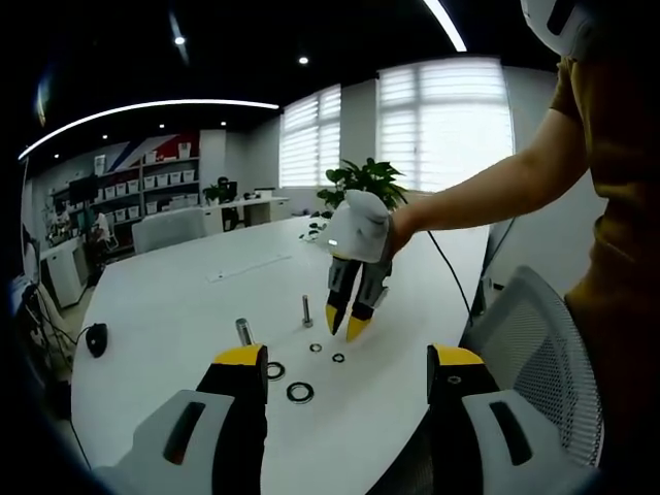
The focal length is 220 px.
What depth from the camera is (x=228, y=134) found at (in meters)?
4.408

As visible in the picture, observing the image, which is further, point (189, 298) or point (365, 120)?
point (365, 120)

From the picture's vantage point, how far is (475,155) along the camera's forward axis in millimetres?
1869

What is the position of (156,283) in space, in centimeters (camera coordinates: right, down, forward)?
(-56.6, 9.3, 49.0)

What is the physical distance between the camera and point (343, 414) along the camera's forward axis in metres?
0.206

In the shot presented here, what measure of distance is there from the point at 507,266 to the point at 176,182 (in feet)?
19.177

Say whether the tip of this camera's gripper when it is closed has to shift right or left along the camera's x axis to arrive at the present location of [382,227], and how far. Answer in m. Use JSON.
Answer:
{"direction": "right", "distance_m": 0.040}

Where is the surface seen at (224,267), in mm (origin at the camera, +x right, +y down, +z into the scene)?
(-372, 48, 631)

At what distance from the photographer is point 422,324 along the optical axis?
374mm

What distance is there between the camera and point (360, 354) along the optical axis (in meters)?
0.309

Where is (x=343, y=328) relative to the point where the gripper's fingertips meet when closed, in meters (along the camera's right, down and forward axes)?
(0.003, 0.076, 0.255)

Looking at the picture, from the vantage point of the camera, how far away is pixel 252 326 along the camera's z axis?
36.4cm

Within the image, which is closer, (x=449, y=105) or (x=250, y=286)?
(x=250, y=286)

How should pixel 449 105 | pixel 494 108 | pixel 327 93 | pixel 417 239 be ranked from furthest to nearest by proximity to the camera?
1. pixel 327 93
2. pixel 449 105
3. pixel 494 108
4. pixel 417 239

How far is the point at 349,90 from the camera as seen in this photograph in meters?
2.653

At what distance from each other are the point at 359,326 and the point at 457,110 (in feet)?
8.772

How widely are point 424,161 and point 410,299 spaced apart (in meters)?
2.356

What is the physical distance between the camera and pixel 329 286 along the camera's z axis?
0.311m

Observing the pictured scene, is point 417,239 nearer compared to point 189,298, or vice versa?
point 189,298

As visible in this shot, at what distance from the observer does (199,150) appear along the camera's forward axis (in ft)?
12.791

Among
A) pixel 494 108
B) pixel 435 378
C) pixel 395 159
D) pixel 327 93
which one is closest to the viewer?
pixel 435 378

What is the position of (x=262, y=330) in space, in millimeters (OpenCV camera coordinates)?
(-139, 139, 356)

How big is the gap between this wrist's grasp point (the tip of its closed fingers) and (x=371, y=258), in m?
0.137

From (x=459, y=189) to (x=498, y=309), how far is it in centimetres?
21.0

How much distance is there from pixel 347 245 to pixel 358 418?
0.201 m

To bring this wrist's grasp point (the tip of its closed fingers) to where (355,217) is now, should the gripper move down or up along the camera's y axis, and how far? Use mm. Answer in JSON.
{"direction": "up", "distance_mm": 95}

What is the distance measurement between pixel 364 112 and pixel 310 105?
1390 millimetres
